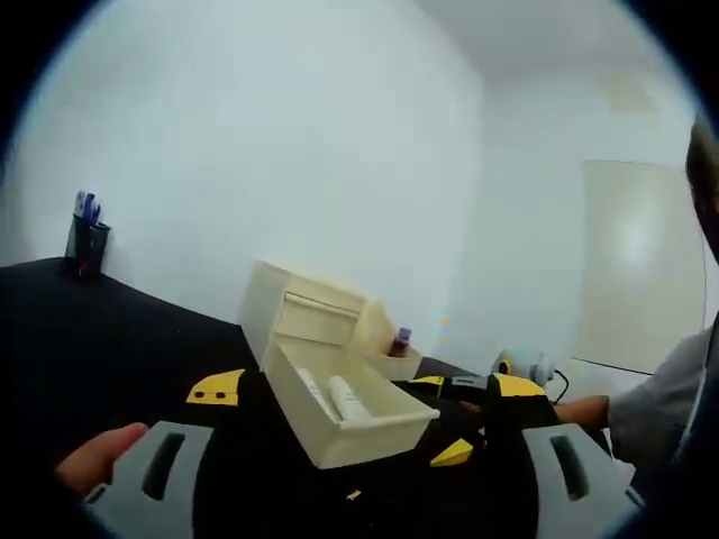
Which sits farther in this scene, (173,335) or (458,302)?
(458,302)

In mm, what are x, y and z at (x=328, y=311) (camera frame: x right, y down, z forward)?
(-52, 61, 341)

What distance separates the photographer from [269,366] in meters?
0.277

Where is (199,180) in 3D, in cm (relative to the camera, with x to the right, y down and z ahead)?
(-32.7, -17.8, 36.5)

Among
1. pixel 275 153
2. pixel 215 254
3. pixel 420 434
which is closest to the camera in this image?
pixel 420 434

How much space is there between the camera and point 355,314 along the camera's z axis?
0.370 meters

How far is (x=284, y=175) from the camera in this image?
47.7 cm

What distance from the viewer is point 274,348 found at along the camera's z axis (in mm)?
278

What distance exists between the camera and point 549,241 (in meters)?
0.654

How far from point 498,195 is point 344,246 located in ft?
2.393

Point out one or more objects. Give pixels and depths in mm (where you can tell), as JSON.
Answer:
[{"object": "black table", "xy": [102, 337]}, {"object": "side tray", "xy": [392, 362], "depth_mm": 436}, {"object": "pen holder", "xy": [84, 241]}]

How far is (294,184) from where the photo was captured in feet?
1.623

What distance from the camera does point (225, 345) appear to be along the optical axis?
319 mm

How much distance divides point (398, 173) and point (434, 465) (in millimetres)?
703

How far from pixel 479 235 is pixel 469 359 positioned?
0.503 meters

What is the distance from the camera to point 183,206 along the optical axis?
35.4 cm

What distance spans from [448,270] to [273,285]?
2.357 ft

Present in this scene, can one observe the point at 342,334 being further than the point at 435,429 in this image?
Yes
